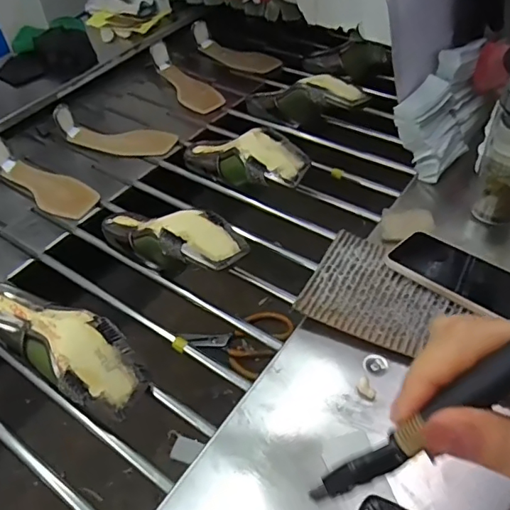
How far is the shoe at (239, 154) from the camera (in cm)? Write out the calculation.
Edge pixels: (183, 156), (309, 159)
True span across the view ≈ 19.3 cm
Span in pixels = sqrt((309 - 183)^2 + (159 - 156)^2) = 126 px
Focal length ≈ 500 px
Distance from the camera = focal length * true span / span in pixels = 500 * 19.3 / 126 = 76.6 cm
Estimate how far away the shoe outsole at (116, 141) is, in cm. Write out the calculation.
Edge pixels: (52, 115), (173, 148)
True span across the view ≈ 22.2 cm
Span in pixels = sqrt((173 - 52)^2 + (148 - 115)^2) = 125 px
Distance from the camera = focal length * true span / span in pixels = 500 * 22.2 / 125 = 88.8 cm
